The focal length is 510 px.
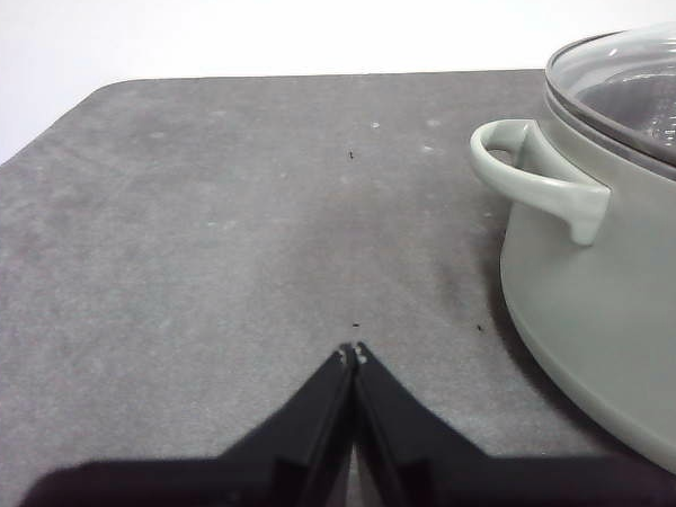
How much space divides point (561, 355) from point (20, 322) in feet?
1.024

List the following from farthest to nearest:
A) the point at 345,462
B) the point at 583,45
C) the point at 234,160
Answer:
1. the point at 234,160
2. the point at 583,45
3. the point at 345,462

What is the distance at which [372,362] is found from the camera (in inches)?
4.58

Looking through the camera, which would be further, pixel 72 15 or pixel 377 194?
pixel 72 15

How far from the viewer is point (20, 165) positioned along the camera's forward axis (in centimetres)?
51.9

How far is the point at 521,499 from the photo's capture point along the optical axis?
0.168ft

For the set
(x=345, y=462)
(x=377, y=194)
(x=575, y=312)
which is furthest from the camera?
(x=377, y=194)

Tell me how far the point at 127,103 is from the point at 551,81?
1.917 feet

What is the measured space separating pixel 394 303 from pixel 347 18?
0.524 m

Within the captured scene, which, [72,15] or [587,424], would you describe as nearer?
[587,424]

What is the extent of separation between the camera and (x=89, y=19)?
70.5cm

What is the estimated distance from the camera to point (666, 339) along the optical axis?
0.182 m

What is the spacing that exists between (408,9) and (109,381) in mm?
623

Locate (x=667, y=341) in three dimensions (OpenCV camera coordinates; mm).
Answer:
(119, 32, 182)

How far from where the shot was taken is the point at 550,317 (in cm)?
23.1

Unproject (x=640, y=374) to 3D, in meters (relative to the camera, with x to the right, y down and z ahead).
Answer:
(0.118, 0.047, 0.197)

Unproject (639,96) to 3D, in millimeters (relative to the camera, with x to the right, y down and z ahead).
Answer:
(174, -91, 293)

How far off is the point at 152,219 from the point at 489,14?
0.551 meters

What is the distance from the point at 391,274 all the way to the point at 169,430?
17.0 centimetres

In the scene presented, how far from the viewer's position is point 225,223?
414mm

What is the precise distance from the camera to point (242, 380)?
279 mm

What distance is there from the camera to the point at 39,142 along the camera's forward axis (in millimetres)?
567

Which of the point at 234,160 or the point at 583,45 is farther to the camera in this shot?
the point at 234,160
